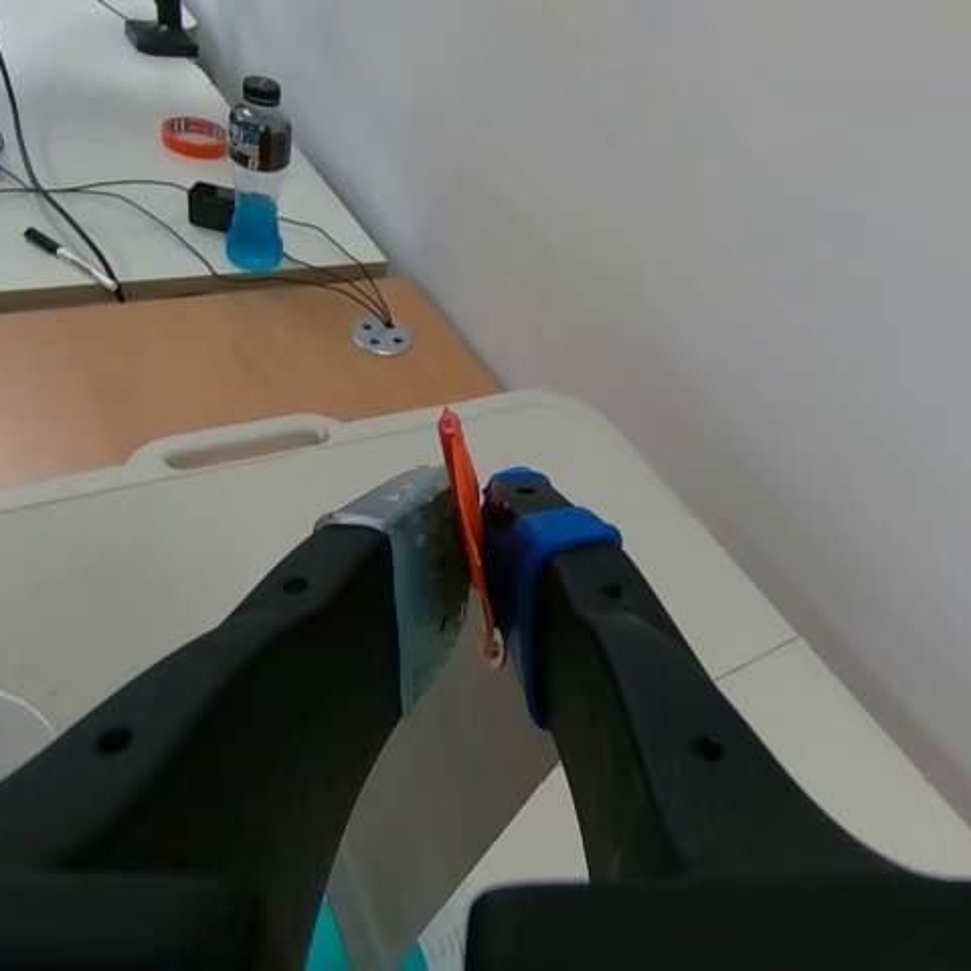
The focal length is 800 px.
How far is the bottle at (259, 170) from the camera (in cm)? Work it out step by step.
Actual size ≈ 21.9 cm
Opposite edges: (257, 270), (261, 78)
Size in pixels = √((261 − 257)² + (270 − 78)²) = 192 px
Depth = focal length × actual size ÷ size in pixels = 800 × 21.9 ÷ 192 = 91.2 cm
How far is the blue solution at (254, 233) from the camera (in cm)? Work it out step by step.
Actual size ≈ 8.7 cm
Opposite edges: (254, 195), (254, 270)
Size in pixels = 270 − 195 = 75 px
Depth = focal length × actual size ÷ size in pixels = 800 × 8.7 ÷ 75 = 92.8 cm
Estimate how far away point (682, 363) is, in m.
0.73
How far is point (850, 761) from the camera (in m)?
0.46
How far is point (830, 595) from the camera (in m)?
0.66
